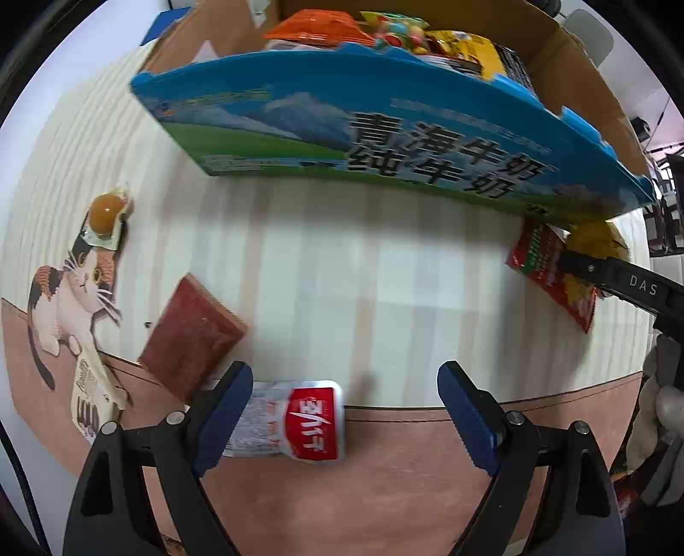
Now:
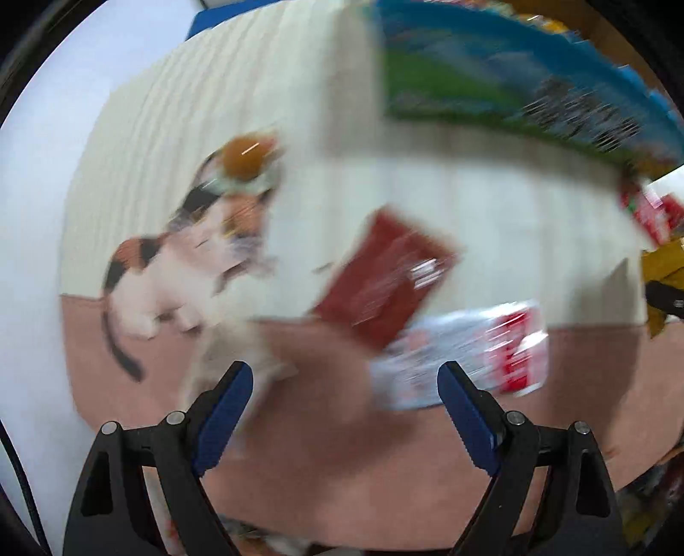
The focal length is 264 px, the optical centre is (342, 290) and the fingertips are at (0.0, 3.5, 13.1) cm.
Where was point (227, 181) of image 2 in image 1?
[95, 235]
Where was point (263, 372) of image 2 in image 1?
[114, 401]
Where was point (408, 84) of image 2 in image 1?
[207, 150]
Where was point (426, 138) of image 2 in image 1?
[244, 197]
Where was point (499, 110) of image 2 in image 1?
[318, 161]
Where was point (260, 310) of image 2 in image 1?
[112, 351]
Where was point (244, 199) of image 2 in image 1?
[106, 252]
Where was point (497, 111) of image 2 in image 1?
[316, 162]
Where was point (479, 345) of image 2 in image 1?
[267, 414]
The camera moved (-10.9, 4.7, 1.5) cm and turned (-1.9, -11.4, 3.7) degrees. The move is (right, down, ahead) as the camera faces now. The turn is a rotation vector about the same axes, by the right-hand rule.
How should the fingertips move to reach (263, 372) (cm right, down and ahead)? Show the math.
Same point in image 1: (114, 401)
Lens distortion: too large to triangulate
Estimated depth: about 19.0 cm
Right of the camera: about -6.1 cm
Down from the camera: about 6.3 cm
Offset = (right, down, depth) - fingertips = (-6.1, 6.3, 19.0) - (0.0, 3.5, 13.1) = (-6.1, 2.8, 5.9) cm
If I closed now, would that point be between the fingertips? no
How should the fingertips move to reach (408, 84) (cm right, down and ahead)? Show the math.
Same point in image 1: (207, 150)
Lens distortion: too large to triangulate
Estimated depth: about 14.3 cm
Right of the camera: about 4.7 cm
Down from the camera: about -14.9 cm
Offset = (right, down, depth) - fingertips = (4.7, -14.9, 14.3) - (0.0, 3.5, 13.1) = (4.7, -18.4, 1.2) cm
If I closed now, would that point be between the fingertips? no
